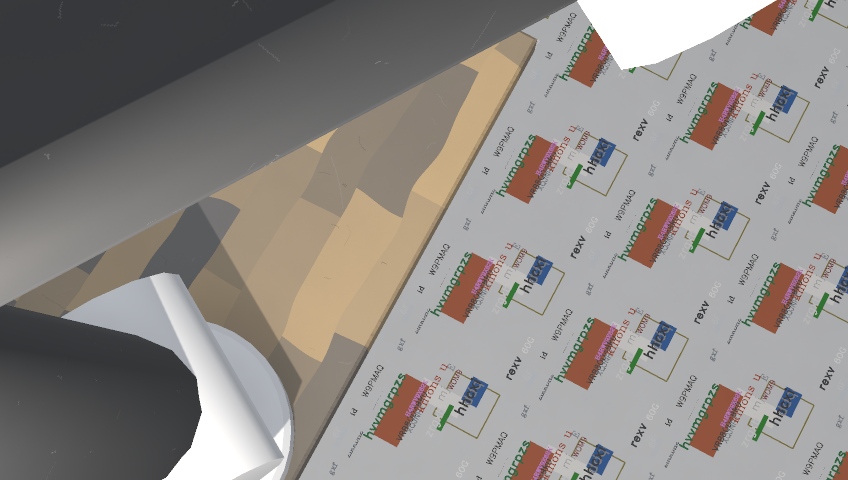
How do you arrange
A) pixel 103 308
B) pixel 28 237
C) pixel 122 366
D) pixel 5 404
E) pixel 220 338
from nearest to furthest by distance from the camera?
pixel 28 237
pixel 5 404
pixel 122 366
pixel 103 308
pixel 220 338

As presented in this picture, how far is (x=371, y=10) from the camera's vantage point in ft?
1.182

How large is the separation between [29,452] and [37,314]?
9.4cm

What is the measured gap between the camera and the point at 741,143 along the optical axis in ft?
6.490

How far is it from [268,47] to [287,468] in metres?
0.643

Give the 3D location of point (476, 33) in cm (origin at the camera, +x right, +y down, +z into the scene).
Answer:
(1.3, -5.1, 38.6)

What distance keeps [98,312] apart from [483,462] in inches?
45.40

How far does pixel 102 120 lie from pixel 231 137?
0.032 metres

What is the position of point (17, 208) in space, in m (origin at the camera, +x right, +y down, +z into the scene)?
(-0.086, -0.007, 0.334)

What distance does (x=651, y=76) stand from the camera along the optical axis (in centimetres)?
199.4

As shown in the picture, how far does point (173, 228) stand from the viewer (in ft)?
3.295

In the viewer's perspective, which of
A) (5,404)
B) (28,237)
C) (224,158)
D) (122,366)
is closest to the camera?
(28,237)

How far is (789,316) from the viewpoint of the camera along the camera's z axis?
1.937 m

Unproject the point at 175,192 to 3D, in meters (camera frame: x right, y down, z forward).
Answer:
(-0.057, -0.011, 0.360)

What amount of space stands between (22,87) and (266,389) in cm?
63.3

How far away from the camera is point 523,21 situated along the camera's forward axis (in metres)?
0.396

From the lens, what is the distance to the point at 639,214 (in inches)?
77.16

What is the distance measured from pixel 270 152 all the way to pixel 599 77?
65.06 inches

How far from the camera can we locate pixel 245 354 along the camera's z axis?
0.954 metres

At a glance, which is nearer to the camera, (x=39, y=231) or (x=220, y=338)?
(x=39, y=231)

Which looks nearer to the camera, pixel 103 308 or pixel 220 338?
pixel 103 308

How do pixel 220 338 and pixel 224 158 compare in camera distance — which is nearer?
pixel 224 158

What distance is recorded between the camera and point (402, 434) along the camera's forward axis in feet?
6.251
